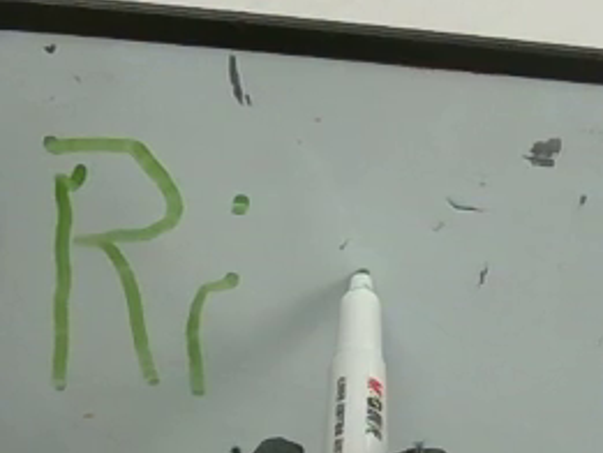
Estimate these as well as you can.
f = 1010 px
From where the picture was taken, the surface at column 204, row 412 is about 0.21m away.
The surface at column 493, row 165 sits 0.19m from the camera.
The distance from the camera to the surface at column 250, row 426 comes out to 0.21m.
The distance between the lens and the surface at column 269, row 303 is 0.20m.
The distance between the lens and the surface at column 484, row 188 is 0.19m.
The depth at the surface at column 151, row 320 is 0.20m.
Straight-line distance, the surface at column 151, row 320 to the surface at column 484, row 188: 0.07m.
